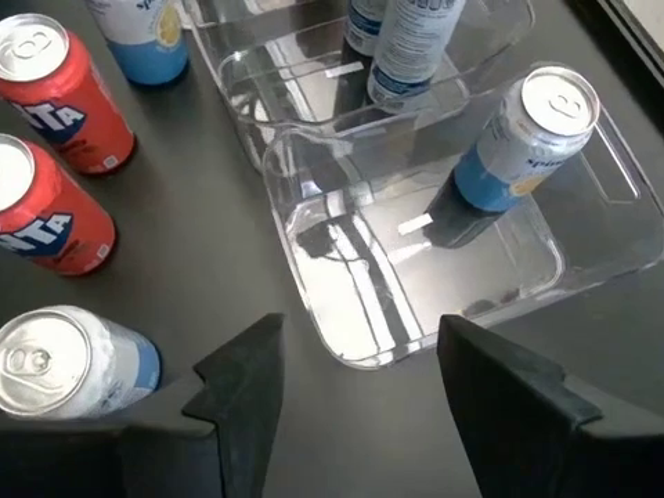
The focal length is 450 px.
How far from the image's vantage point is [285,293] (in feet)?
1.244

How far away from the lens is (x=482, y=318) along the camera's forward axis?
38.6 centimetres

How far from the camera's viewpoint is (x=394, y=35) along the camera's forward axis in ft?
1.156

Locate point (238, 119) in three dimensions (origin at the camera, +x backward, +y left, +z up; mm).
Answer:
(-428, 90, 124)

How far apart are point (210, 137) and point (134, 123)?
0.073 metres

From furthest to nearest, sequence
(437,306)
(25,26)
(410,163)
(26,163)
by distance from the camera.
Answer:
(410,163)
(437,306)
(25,26)
(26,163)

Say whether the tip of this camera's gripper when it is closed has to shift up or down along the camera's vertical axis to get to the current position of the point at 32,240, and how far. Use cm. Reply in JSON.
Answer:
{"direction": "up", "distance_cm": 2.6}

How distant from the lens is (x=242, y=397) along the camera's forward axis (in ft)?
0.223

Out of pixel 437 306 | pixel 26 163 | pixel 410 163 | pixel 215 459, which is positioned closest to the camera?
pixel 215 459

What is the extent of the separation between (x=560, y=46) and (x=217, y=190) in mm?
400

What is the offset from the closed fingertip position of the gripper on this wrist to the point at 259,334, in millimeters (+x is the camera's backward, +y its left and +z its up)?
(17, 23, 2)

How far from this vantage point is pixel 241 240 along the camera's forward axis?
0.390 metres

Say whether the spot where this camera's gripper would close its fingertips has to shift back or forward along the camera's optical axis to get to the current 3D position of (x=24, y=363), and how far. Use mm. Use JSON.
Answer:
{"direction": "forward", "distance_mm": 125}

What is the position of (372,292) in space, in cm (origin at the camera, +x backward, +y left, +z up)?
(-38.5, -3.5, -3.7)

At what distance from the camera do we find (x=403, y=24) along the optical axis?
0.337 meters

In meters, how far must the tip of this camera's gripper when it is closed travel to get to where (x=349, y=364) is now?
0.266

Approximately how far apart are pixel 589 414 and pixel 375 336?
31.7cm

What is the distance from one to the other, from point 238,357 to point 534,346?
1.190 ft

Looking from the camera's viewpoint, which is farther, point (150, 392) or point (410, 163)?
point (410, 163)

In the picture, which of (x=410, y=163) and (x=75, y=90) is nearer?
(x=75, y=90)

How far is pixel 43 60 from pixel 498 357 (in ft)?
1.105

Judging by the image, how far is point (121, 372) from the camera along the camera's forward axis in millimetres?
268

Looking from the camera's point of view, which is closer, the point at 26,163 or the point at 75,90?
the point at 26,163

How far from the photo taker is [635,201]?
32.8cm

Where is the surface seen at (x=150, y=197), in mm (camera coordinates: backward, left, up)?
(-396, 162, 46)

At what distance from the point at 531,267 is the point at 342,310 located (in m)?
0.176

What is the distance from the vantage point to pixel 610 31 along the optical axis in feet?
1.618
